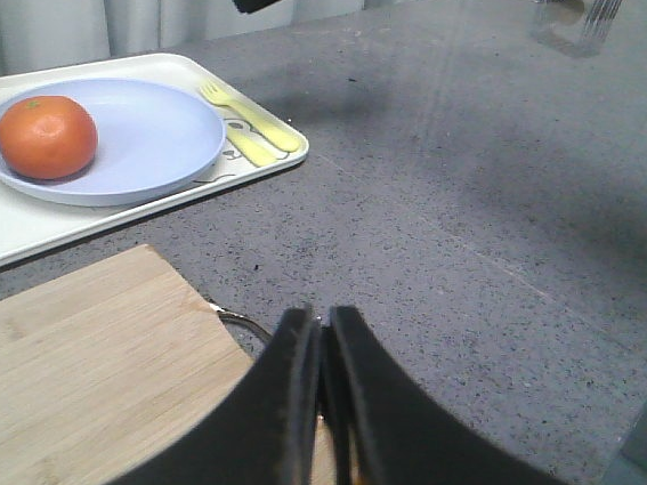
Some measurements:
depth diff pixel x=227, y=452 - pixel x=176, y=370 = -24.4 cm
